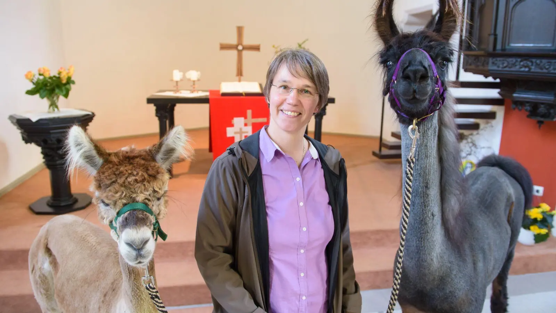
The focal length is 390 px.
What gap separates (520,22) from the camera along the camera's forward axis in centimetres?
290

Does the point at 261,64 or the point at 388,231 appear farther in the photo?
the point at 261,64

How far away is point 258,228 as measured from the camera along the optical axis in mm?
1266

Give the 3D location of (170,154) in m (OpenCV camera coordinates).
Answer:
(-0.38, -0.01, 1.36)

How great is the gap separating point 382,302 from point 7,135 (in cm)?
418

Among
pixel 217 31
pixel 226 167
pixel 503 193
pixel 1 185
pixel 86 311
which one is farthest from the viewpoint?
pixel 217 31

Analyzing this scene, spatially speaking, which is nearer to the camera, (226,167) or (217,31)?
(226,167)

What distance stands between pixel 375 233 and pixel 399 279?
1.83m

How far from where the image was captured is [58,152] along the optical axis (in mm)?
3576

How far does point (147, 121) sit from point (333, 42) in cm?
377

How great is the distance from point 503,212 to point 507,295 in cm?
84

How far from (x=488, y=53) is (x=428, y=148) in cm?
203

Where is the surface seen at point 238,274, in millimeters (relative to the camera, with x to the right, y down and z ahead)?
(-131, 394, 1293)

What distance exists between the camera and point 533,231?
3.31m

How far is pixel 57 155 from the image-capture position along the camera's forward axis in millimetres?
3588

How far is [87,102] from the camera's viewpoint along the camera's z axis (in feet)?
21.1

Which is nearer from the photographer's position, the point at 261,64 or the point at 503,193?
the point at 503,193

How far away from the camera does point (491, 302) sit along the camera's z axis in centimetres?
267

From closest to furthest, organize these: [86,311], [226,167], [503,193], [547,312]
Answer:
[226,167] → [86,311] → [503,193] → [547,312]

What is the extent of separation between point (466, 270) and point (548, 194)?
239cm

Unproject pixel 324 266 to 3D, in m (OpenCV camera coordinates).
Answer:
(0.16, 0.39, 1.38)

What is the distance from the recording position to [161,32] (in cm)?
700

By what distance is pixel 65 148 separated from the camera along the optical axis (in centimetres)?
136
